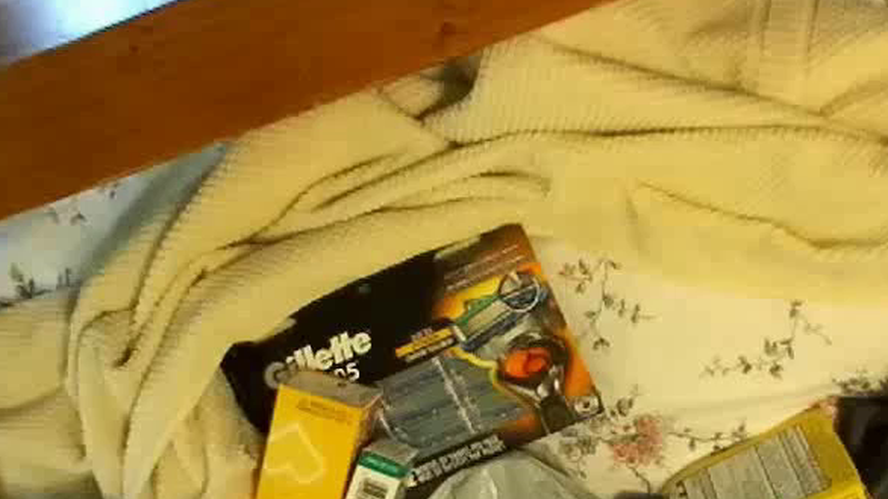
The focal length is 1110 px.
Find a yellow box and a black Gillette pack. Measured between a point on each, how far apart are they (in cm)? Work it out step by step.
Yellow box: pixel (326, 405), depth: about 62.0 cm
Black Gillette pack: pixel (440, 329), depth: about 65.0 cm
Offset across the image: about 7.5 cm
Depth offset = 65.0 - 62.0 = 3.0 cm
Distance = sqrt(offset across the image^2 + depth offset^2) = sqrt(7.5^2 + 3.0^2) = 8.1 cm
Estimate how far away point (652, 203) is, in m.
0.60
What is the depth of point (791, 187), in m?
0.58
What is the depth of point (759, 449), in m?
0.67
